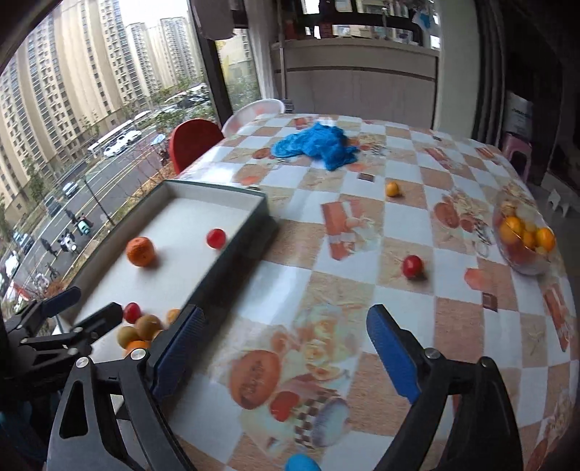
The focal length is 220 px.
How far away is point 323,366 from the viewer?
15.6 cm

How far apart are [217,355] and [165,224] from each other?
214 millimetres

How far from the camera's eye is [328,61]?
3.516 feet

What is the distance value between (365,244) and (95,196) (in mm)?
3186

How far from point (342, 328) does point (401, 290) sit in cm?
6.9

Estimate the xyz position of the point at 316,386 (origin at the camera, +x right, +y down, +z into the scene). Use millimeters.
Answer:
(25, 107, 147)

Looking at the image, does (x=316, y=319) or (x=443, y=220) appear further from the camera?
(x=443, y=220)

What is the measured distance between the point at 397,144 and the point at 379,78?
1171 millimetres

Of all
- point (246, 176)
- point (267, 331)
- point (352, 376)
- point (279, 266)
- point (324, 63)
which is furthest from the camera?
point (324, 63)

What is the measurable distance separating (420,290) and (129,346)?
10.85 inches

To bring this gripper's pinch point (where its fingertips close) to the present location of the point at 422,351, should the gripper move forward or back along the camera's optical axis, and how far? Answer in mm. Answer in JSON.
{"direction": "back", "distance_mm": 61}

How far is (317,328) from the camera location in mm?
179

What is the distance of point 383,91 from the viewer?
1.103 m

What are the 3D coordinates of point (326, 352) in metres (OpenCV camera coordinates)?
(0.034, 0.084, 0.164)

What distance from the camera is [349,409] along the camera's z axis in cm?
12.9

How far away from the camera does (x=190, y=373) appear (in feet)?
0.533

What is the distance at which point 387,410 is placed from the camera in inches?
4.79

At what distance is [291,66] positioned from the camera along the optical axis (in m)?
1.176

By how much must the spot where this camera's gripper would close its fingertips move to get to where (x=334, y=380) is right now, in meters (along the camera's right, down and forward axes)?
(0.038, 0.066, 0.018)

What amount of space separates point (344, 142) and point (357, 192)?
0.558ft

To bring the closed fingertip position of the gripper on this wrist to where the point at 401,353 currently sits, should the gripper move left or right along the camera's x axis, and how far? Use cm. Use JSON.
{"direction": "right", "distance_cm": 4.5}

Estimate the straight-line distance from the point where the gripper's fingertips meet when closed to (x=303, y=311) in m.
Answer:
0.067

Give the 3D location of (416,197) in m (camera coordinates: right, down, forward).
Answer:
(0.187, -0.071, 0.270)

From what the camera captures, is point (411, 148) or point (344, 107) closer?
point (411, 148)

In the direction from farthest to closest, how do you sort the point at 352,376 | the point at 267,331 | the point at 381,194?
1. the point at 381,194
2. the point at 267,331
3. the point at 352,376

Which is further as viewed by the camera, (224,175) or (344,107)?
(344,107)

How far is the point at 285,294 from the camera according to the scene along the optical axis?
206mm
